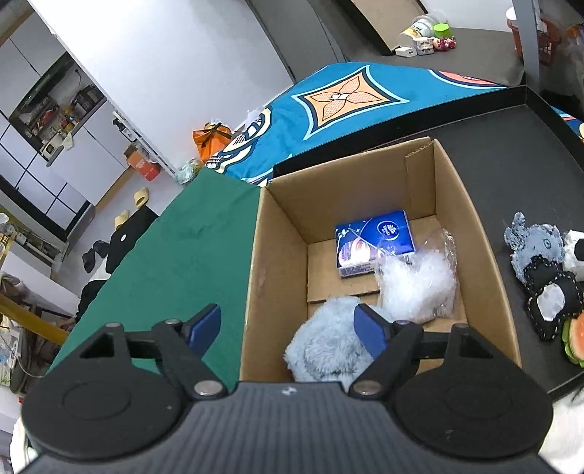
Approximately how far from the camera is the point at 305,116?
0.463 m

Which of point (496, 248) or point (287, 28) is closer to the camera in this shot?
point (496, 248)

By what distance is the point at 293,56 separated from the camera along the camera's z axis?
1.288 m

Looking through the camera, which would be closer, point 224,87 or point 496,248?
point 496,248

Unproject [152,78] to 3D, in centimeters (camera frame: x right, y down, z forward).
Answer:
(-66.0, -80.5, 102.4)

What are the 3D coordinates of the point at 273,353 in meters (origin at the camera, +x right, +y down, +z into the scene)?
(-0.009, 0.075, 0.176)

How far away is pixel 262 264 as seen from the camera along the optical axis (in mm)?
193

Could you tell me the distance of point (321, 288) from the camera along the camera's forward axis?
250mm

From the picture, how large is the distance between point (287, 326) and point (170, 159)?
1339mm

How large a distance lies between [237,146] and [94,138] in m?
2.154

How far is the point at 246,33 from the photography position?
3.805ft

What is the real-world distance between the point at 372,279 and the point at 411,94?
0.332 m

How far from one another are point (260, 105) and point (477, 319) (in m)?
1.568

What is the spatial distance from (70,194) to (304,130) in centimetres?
296.4

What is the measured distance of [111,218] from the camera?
1875 millimetres

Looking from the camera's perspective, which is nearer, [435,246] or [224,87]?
[435,246]

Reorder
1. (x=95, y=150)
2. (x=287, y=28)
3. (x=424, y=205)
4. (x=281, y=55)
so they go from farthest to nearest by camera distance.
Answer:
(x=95, y=150)
(x=281, y=55)
(x=287, y=28)
(x=424, y=205)

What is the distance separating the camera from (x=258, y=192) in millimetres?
401

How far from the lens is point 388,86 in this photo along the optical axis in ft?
1.313

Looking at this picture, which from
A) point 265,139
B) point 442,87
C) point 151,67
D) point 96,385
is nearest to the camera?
point 96,385

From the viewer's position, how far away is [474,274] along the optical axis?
14.5cm

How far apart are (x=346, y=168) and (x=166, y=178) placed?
172.7 centimetres

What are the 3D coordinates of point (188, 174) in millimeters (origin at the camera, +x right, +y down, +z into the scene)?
(-485, -341, 1243)
